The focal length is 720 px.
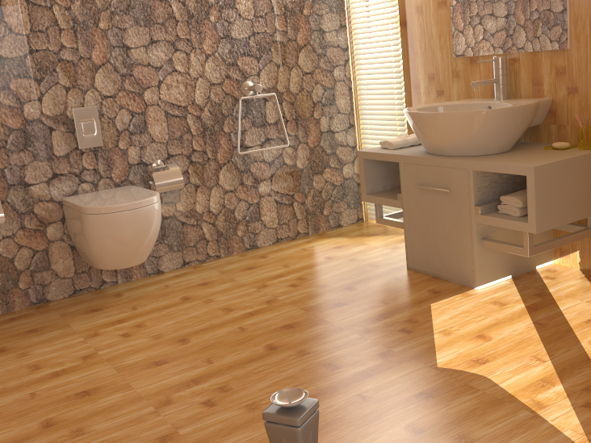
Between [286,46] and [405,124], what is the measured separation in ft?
2.68

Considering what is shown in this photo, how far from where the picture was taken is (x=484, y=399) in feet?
7.10

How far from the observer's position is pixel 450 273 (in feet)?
10.6

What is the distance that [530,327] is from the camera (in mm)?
2654

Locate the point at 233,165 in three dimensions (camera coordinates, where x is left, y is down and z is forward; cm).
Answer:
(35, -31, 402)

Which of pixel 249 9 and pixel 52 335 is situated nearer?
pixel 52 335

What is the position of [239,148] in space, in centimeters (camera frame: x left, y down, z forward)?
(30, -40, 390)

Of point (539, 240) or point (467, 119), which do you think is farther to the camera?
point (539, 240)

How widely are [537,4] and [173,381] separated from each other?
2215 mm

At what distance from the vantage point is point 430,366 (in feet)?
7.95

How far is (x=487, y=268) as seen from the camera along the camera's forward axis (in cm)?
312

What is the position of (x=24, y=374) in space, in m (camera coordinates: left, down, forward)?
(1.03, 0.58, 2.75)

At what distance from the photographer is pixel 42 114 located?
11.3ft

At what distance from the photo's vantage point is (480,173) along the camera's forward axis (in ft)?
9.91

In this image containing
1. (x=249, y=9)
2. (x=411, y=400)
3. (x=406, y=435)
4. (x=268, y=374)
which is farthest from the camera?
(x=249, y=9)

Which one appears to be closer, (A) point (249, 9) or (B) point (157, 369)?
(B) point (157, 369)

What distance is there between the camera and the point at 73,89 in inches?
138

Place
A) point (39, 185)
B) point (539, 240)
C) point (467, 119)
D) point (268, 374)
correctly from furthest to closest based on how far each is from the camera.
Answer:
point (39, 185) > point (539, 240) > point (467, 119) > point (268, 374)

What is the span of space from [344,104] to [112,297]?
1.80 meters

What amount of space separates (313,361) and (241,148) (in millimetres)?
1760

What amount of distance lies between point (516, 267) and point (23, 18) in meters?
2.54

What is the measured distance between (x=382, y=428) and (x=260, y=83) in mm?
2444

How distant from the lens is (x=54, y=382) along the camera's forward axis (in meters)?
2.65
